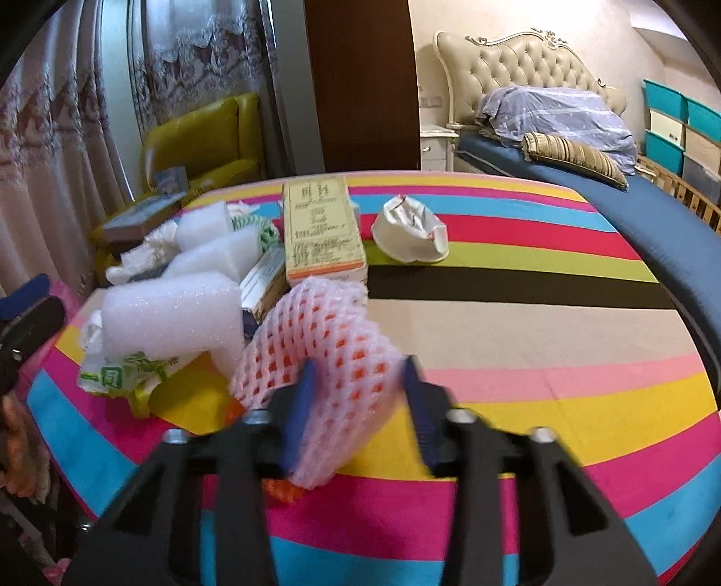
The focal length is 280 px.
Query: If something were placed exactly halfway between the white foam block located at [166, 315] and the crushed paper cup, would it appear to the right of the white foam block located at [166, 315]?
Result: yes
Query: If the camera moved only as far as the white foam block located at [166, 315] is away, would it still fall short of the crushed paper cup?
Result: yes
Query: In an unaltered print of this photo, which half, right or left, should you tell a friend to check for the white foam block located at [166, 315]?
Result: left
